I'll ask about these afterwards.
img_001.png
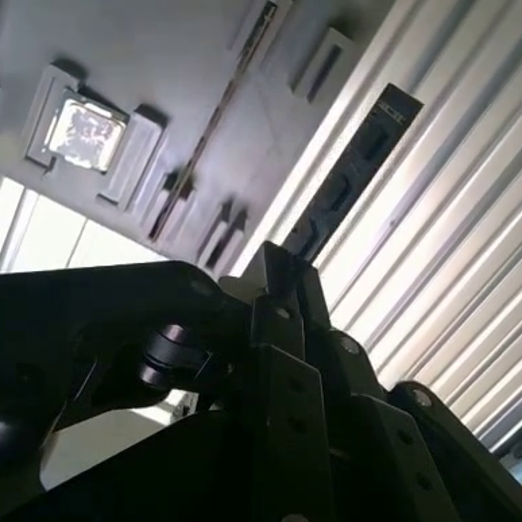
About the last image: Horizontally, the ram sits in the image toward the right.
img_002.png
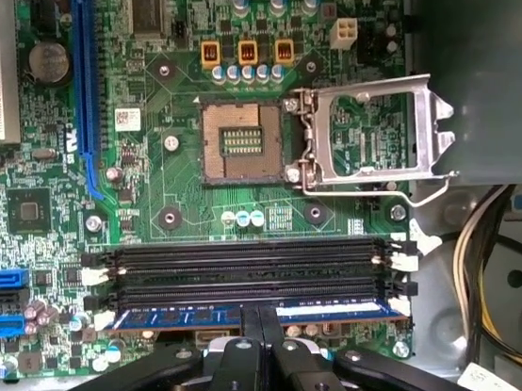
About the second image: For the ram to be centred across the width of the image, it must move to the right.
